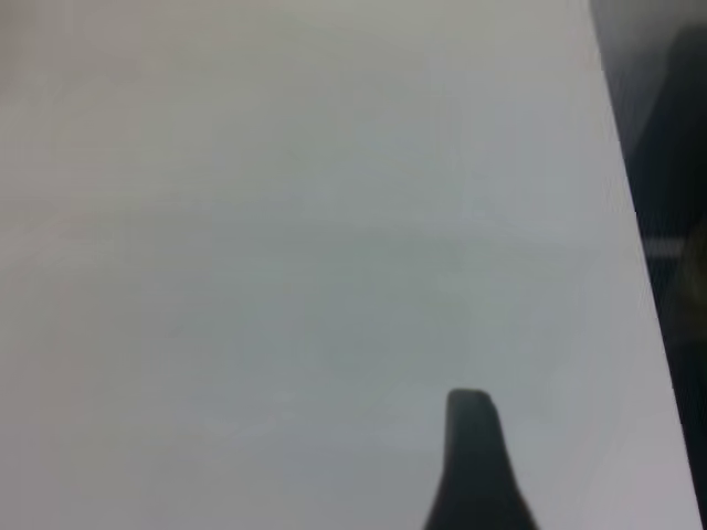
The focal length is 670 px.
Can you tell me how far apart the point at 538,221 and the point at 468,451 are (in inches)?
17.77

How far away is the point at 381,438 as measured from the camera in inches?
17.02

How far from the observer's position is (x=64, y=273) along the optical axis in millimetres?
472

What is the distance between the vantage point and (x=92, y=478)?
406mm

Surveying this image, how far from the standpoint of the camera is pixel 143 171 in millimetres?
520

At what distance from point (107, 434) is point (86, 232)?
0.501 feet

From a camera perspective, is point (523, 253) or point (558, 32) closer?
point (523, 253)

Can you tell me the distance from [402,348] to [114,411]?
0.192 metres

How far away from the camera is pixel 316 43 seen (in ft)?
1.983

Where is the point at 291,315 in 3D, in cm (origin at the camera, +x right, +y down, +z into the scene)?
(-4.0, 3.1, 47.0)

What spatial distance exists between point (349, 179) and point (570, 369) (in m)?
0.218

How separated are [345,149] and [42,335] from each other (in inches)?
10.40

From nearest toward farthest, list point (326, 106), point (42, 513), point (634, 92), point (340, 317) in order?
point (42, 513), point (340, 317), point (326, 106), point (634, 92)

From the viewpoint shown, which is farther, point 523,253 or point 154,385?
point 523,253

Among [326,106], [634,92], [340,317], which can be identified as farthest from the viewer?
[634,92]

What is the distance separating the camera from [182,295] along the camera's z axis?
18.55 inches

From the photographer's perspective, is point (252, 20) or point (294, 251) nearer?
point (294, 251)

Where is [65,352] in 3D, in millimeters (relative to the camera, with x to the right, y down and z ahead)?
(-184, 54, 444)

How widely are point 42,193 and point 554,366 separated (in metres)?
0.391

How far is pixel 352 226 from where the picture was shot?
20.13 inches

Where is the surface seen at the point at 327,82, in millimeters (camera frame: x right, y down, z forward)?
(-17, -163, 583)

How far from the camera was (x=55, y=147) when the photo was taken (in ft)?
1.721

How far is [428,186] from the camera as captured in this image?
0.536 metres
